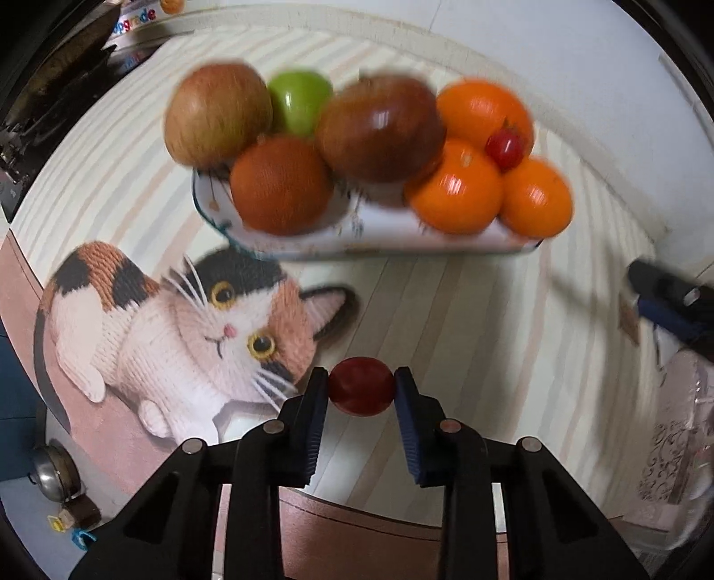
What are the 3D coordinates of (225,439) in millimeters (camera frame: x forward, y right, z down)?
(133, -79, 81)

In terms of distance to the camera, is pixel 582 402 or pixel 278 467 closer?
pixel 278 467

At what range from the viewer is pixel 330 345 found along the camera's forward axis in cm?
15.7

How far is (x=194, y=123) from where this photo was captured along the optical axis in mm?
95

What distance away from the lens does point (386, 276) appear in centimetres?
17.3

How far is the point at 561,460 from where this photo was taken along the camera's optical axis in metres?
0.161

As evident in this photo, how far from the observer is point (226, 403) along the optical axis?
0.456 feet

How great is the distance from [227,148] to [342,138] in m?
0.062

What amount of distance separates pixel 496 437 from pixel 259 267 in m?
0.197

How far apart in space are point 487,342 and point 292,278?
0.449 feet

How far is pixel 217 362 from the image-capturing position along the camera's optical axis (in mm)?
144

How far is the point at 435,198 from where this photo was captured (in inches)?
5.57

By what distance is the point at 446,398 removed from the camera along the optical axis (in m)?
0.160

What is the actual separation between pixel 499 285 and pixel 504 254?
0.085 ft

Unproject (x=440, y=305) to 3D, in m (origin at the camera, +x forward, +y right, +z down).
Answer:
(0.174, 0.054, 0.002)

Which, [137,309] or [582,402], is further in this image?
[582,402]

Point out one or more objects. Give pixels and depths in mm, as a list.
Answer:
- mat (446,321): 172 mm
- full plate (379,246): 151 mm
- loose tomato (362,393): 105 mm

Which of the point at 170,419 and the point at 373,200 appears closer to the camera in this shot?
the point at 170,419
